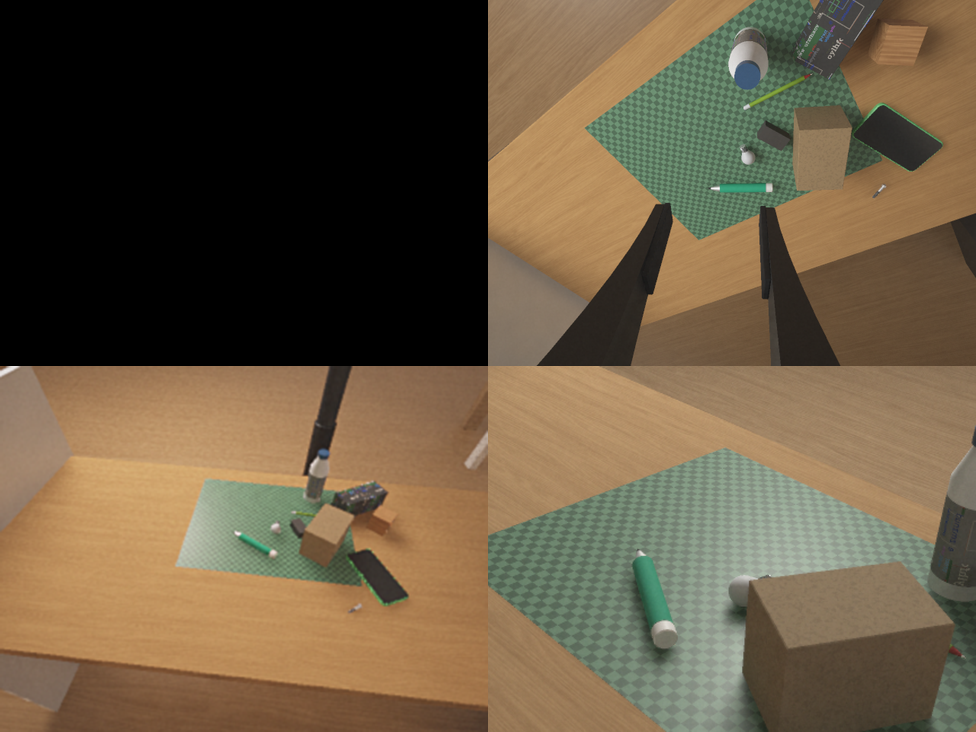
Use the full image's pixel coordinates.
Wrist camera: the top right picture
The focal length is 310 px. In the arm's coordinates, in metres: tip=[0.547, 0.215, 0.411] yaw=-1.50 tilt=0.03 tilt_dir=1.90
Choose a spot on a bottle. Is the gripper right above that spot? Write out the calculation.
Bottle: at (749, 58)
Spot straight below the gripper: (745, 25)
Gap right in the image ~ 0.008 m
Gap up in the image ~ -0.013 m
Image right, in the arm's axes = (cos(yaw), sin(yaw)) = (cos(-1.50), sin(-1.50)) = (0.071, -0.997)
Image up, in the arm's axes = (-sin(yaw), cos(yaw)) = (0.997, 0.071)
Move = gap right * image right + gap up * image up = 0.008 * (0.071, -0.997) + (-0.013) * (0.997, 0.071) = (-0.012, -0.009) m
Goal = tip + move = (0.547, 0.215) + (-0.012, -0.009) = (0.535, 0.206) m
Distance to move = sqrt((-0.012)**2 + (-0.009)**2) = 0.015 m
Lined up (within 0.02 m)? 0.015 < 0.02, so yes
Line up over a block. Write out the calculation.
Block: at (773, 135)
Spot straight below the gripper: (745, 25)
Gap right in the image ~ 0.054 m
Gap up in the image ~ -0.170 m
Image right, in the arm's axes = (cos(yaw), sin(yaw)) = (cos(-1.50), sin(-1.50)) = (0.071, -0.997)
Image up, in the arm's axes = (-sin(yaw), cos(yaw)) = (0.997, 0.071)
Move = gap right * image right + gap up * image up = 0.054 * (0.071, -0.997) + (-0.170) * (0.997, 0.071) = (-0.166, -0.066) m
Goal = tip + move = (0.547, 0.215) + (-0.166, -0.066) = (0.381, 0.149) m
Distance to move = sqrt((-0.166)**2 + (-0.066)**2) = 0.179 m
Lined up before the move (within 0.02 m)? 0.179 >= 0.02, so no
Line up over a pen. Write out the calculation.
Pen: at (776, 92)
Spot straight below the gripper: (745, 25)
Gap right in the image ~ 0.053 m
Gap up in the image ~ -0.097 m
Image right, in the arm's axes = (cos(yaw), sin(yaw)) = (cos(-1.50), sin(-1.50)) = (0.071, -0.997)
Image up, in the arm's axes = (-sin(yaw), cos(yaw)) = (0.997, 0.071)
Move = gap right * image right + gap up * image up = 0.053 * (0.071, -0.997) + (-0.097) * (0.997, 0.071) = (-0.093, -0.060) m
Goal = tip + move = (0.547, 0.215) + (-0.093, -0.060) = (0.454, 0.155) m
Distance to move = sqrt((-0.093)**2 + (-0.060)**2) = 0.111 m
Lined up before the move (within 0.02 m)? 0.111 >= 0.02, so no
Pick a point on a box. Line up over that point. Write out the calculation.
Box: at (832, 34)
Spot straight below the gripper: (745, 25)
Gap right in the image ~ 0.114 m
Gap up in the image ~ 0.001 m
Image right, in the arm's axes = (cos(yaw), sin(yaw)) = (cos(-1.50), sin(-1.50)) = (0.071, -0.997)
Image up, in the arm's axes = (-sin(yaw), cos(yaw)) = (0.997, 0.071)
Move = gap right * image right + gap up * image up = 0.114 * (0.071, -0.997) + 0.001 * (0.997, 0.071) = (0.009, -0.114) m
Goal = tip + move = (0.547, 0.215) + (0.009, -0.114) = (0.556, 0.101) m
Distance to move = sqrt(0.009**2 + (-0.114)**2) = 0.114 m
Lined up before the move (within 0.02 m)? 0.114 >= 0.02, so no
